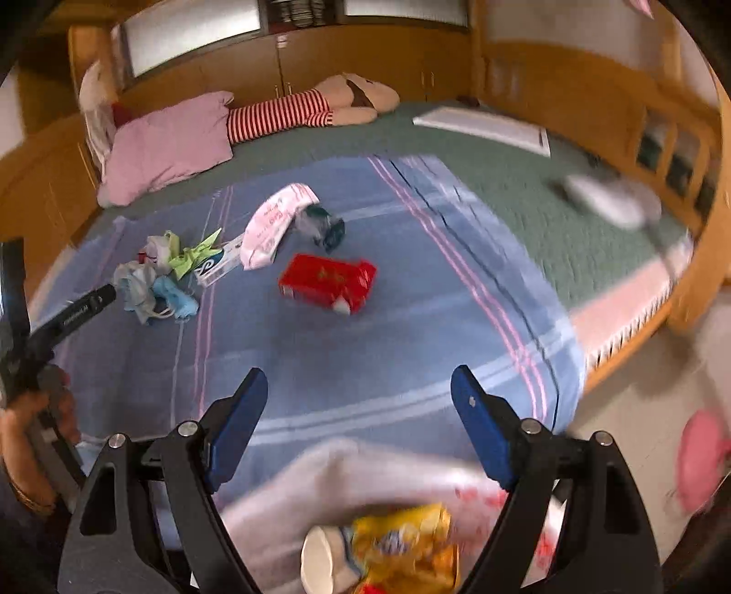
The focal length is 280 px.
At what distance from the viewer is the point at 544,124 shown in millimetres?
895

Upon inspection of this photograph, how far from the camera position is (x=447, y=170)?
1.811 ft

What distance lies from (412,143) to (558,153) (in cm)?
54.2

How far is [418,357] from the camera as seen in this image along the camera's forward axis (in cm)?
26.8

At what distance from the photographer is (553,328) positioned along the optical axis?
272 millimetres

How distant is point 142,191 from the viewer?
26.87 inches

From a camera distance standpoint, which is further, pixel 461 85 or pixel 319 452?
pixel 461 85

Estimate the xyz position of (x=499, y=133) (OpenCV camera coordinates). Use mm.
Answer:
(498, -593, 806)

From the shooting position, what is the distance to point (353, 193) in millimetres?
498

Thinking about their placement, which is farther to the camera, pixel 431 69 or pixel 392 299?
pixel 431 69

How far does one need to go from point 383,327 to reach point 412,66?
153.6cm

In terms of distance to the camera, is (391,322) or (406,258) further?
(406,258)

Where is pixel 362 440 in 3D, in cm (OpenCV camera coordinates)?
(0.0, 12.3, 21.9)

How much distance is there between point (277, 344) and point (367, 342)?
9.5 cm

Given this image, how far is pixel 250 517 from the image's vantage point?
141 millimetres

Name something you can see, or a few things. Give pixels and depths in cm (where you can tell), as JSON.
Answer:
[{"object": "paper cup", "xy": [320, 558]}, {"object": "white trash bag", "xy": [366, 494], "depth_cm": 15.0}, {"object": "pink pillow", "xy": [169, 142], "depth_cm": 69.4}, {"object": "white flat box", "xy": [484, 126], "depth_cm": 86.5}, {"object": "red box", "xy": [329, 283], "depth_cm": 31.1}, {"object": "striped plush doll", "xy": [315, 110], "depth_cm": 89.7}]

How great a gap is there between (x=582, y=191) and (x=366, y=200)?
17.15 inches

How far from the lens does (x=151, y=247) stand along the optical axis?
35.9cm
